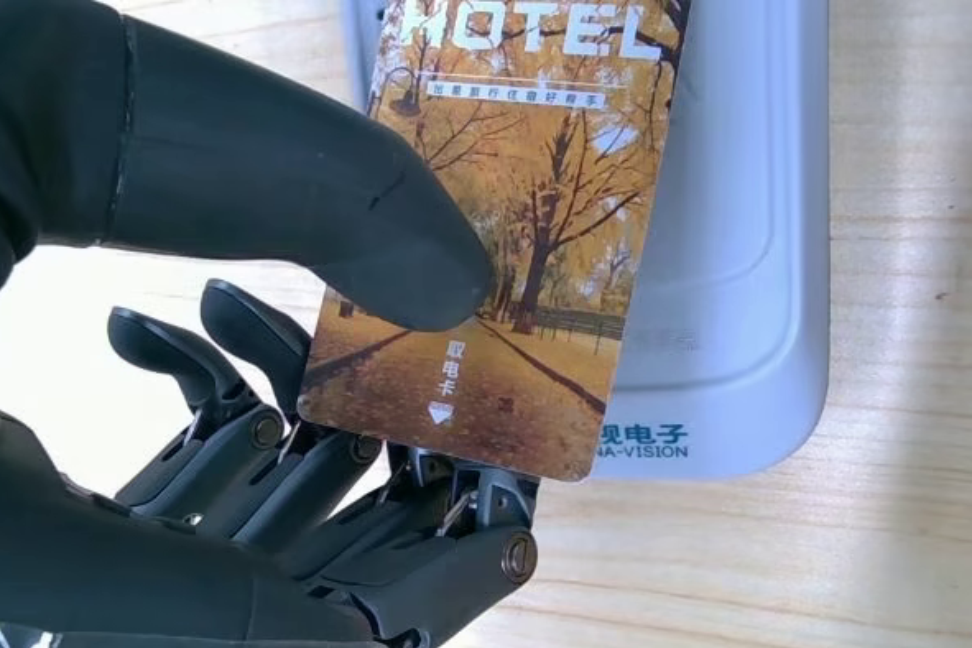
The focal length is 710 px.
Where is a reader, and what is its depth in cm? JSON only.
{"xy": [750, 247], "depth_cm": 12.4}
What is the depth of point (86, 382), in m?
0.231
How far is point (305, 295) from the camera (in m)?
0.193
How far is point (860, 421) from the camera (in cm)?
15.3
